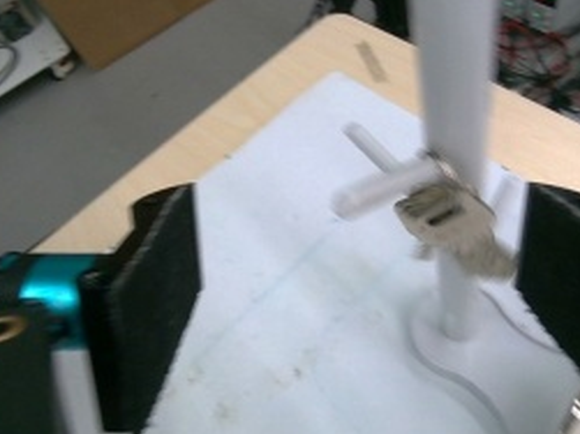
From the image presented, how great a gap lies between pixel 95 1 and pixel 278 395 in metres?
1.702

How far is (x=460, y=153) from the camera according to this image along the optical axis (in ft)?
0.489

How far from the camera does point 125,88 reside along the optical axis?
67.72 inches

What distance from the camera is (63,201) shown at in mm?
1505

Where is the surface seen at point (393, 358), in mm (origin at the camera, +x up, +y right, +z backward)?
(-90, 66, -320)

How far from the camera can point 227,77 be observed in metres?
1.603

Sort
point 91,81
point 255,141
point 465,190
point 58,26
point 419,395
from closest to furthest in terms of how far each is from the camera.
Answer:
point 465,190 → point 419,395 → point 255,141 → point 58,26 → point 91,81

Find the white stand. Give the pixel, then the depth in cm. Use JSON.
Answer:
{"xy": [451, 95], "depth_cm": 13.0}

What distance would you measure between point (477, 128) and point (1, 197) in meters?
1.742

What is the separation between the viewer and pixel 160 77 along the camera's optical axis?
66.84 inches

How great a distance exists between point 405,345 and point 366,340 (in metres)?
0.026

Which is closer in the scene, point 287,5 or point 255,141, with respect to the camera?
point 255,141

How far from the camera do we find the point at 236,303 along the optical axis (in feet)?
1.226

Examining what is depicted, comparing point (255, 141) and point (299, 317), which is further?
point (255, 141)

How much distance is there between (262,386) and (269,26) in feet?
5.080

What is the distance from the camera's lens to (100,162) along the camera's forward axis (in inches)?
61.04

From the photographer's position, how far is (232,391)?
340mm

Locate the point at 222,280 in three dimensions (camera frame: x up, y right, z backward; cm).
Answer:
(-4.8, -5.1, -38.8)
